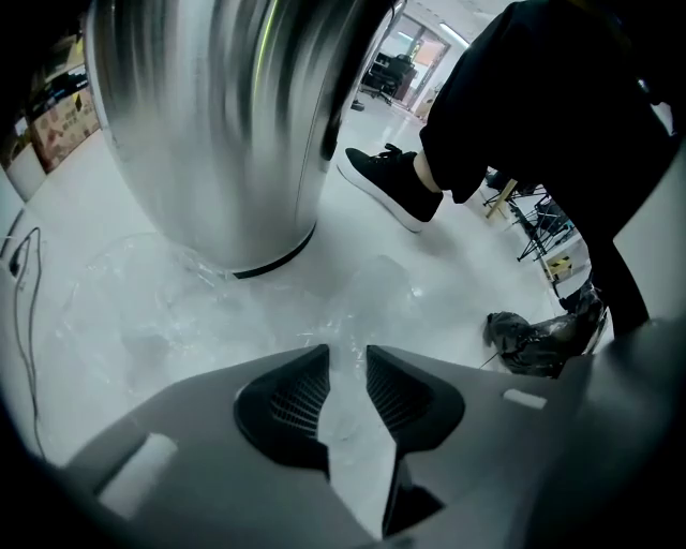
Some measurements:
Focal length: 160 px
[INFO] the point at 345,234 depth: 30 cm
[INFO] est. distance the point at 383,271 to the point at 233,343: 26 cm
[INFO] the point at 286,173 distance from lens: 13 cm
